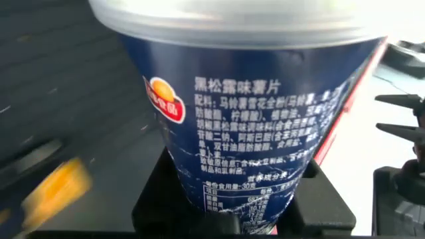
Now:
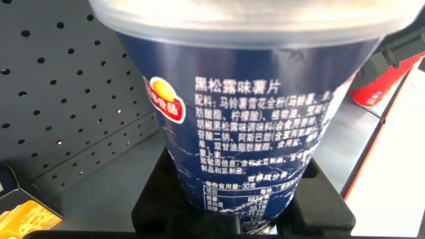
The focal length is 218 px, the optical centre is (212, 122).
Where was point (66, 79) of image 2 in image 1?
[56, 91]
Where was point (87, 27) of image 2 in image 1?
[70, 50]
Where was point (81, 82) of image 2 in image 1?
[68, 94]
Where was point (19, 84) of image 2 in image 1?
[20, 96]
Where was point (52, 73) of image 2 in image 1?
[45, 86]
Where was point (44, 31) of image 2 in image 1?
[38, 54]
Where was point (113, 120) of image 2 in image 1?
[98, 126]
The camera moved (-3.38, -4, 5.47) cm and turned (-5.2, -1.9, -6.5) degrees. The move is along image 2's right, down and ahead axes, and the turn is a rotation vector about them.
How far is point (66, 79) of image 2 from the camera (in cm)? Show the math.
Match in image 1: (56, 91)
Lens distortion: small
With the camera's turn undone = (56, 91) rotated by (5.2, 1.9, 6.5) degrees = (69, 54)
Parallax in y = 54 − 79 = -25 px
Pixels from centre = 54 − 122 = -68 px
Depth = (focal length × move down − pixels from centre × move ahead) / parallax = (218 × (-4) − (-68) × 5.47) / (-25) = (-872 − (-371.96)) / (-25) = -500.04 / (-25) = 20.0 cm
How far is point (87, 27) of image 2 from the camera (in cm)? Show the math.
Match in image 1: (70, 50)
Lens distortion: small
With the camera's turn undone = (70, 50) rotated by (5.2, 1.9, 6.5) degrees = (85, 13)
Parallax in y = 13 − 27 = -14 px
Pixels from centre = 13 − 122 = -109 px
Depth = (focal length × move down − pixels from centre × move ahead) / parallax = (218 × (-4) − (-109) × 5.47) / (-14) = (-872 − (-596.23)) / (-14) = -275.77 / (-14) = 19.7 cm
